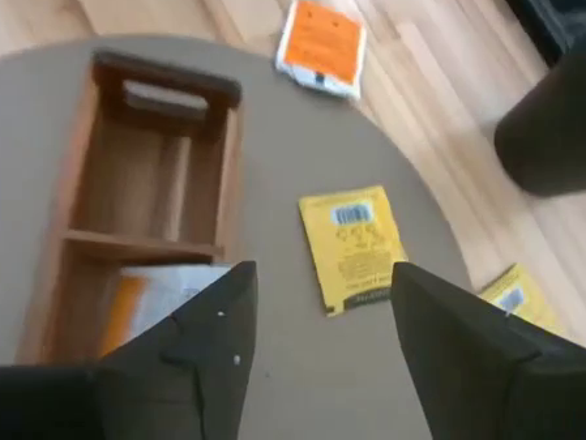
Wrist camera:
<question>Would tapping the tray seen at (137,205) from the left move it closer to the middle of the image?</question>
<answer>Yes</answer>
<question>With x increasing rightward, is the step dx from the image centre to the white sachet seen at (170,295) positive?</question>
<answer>No</answer>
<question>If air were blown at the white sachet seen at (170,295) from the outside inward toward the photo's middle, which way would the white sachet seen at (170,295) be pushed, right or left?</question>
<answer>Right</answer>
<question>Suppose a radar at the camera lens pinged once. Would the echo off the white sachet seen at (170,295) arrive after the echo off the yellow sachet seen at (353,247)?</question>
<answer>No</answer>
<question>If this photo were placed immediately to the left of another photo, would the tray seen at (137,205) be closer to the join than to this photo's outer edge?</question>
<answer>No</answer>
